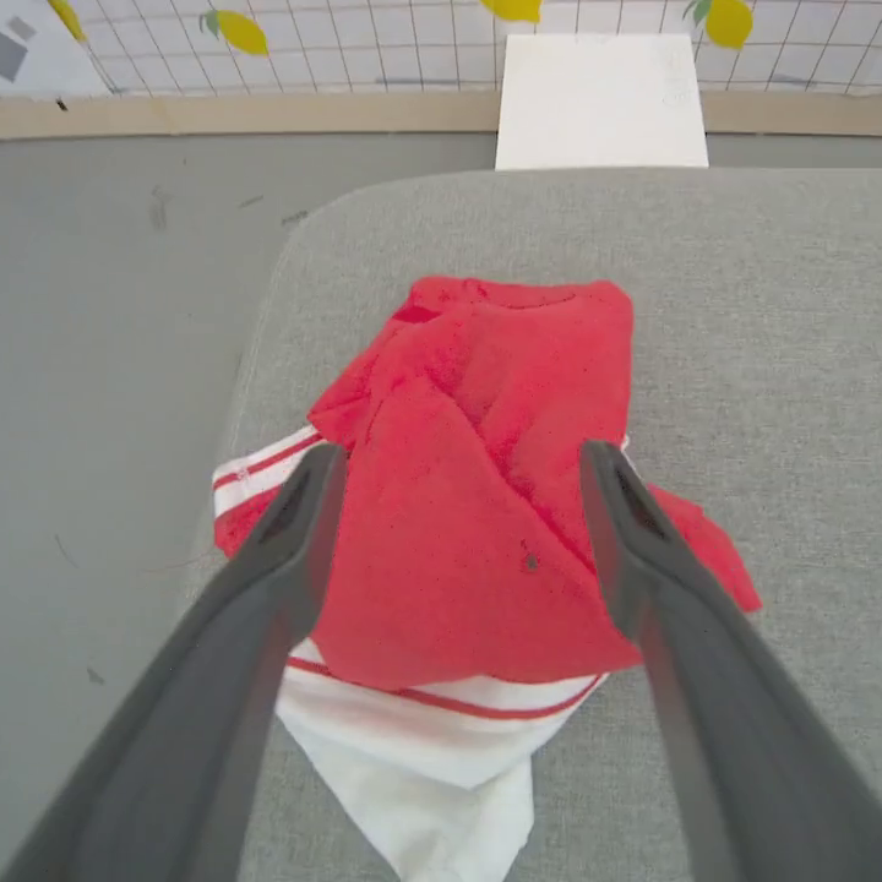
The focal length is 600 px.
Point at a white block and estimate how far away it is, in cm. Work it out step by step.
Pixel: (600, 101)
Edges: (501, 102), (700, 99)
Span in pixels = √((700 - 501)² + (102 - 99)²) = 199 px
True span ≈ 21.3 cm
Depth = focal length × true span / span in pixels = 600 × 21.3 / 199 = 64.2 cm
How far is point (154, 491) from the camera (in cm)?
68.2
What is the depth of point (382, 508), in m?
0.193
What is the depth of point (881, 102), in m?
0.735
